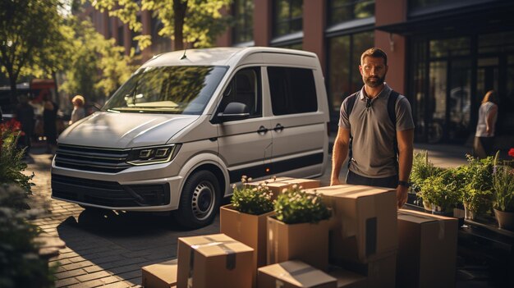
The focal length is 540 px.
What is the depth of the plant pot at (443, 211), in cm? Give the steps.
Endpoints: (431, 209), (453, 212)
True size ≈ 21.1 cm
Apparent size = √((453 - 431)² + (212 - 209)²) = 22 px
Distance = focal length × true size / apparent size = 540 × 21.1 / 22 = 517.9 cm
